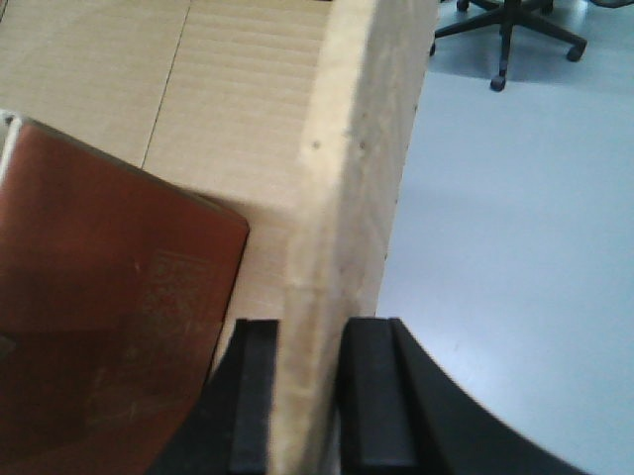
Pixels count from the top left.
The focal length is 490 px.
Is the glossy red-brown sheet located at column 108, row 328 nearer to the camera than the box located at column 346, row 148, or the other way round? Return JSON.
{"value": "box"}
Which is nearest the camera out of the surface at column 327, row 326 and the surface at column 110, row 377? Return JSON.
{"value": "surface at column 327, row 326"}
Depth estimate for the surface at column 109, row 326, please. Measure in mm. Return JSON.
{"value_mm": 232}
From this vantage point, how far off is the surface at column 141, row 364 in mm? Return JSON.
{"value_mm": 258}
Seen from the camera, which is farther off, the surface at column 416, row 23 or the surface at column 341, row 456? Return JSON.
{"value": "surface at column 416, row 23"}
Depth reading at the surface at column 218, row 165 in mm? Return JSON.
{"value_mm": 288}
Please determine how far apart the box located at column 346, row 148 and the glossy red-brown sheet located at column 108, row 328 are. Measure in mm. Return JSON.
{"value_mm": 191}
